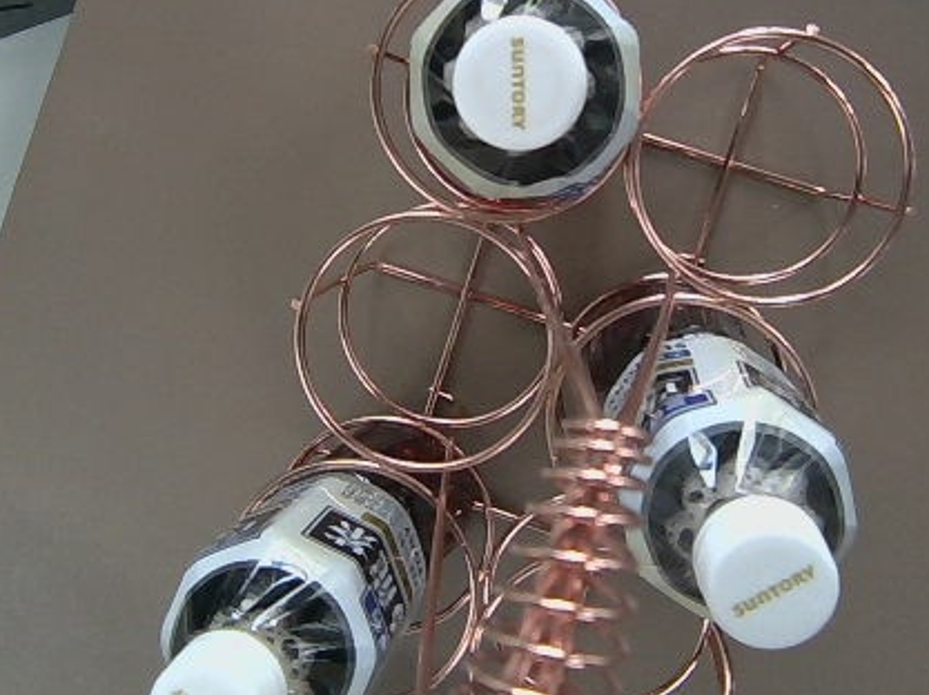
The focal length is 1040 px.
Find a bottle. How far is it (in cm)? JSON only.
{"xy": [526, 76], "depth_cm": 25.8}
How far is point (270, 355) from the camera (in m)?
0.460
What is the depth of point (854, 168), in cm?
43.0
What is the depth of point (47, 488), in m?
0.475
